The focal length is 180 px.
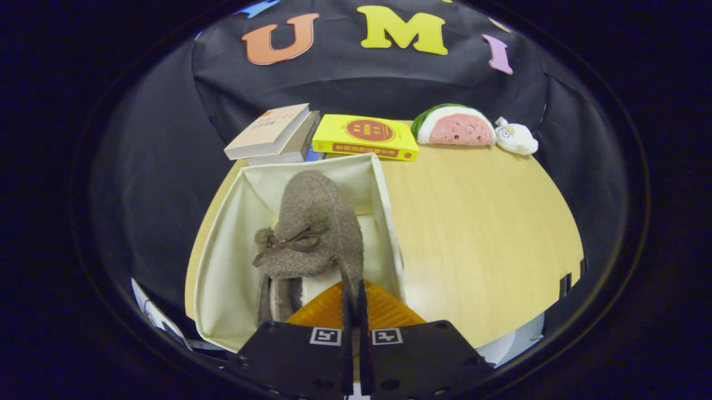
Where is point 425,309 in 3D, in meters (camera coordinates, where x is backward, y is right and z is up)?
(-0.213, 0.098, -0.186)

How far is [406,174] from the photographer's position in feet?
1.368

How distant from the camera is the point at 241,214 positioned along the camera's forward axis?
20.2 centimetres

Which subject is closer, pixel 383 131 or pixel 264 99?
pixel 383 131

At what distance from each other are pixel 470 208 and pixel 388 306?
334mm

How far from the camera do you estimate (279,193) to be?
0.808 feet

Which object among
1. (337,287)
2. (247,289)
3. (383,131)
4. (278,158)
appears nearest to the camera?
(337,287)

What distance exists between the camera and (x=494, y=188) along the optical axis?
0.378 m

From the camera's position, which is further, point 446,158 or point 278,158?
point 446,158

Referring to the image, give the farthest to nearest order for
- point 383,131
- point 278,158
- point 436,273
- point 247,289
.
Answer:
point 383,131 > point 278,158 > point 436,273 > point 247,289

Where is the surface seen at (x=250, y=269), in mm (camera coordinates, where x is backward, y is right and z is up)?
(-198, -155, -107)

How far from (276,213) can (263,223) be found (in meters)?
0.034

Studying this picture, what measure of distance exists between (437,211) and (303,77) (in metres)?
0.734

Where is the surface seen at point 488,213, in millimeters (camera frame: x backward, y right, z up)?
(-326, 282, -25)

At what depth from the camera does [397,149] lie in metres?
0.421

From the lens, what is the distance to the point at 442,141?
47.1 centimetres

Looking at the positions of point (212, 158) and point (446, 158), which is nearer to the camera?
point (446, 158)

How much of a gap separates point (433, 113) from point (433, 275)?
0.475 m

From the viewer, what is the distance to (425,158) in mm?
462

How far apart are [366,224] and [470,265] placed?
8.24 inches

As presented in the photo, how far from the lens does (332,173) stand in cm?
21.6

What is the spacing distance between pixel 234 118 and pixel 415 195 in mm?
874

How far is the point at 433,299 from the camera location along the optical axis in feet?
0.734
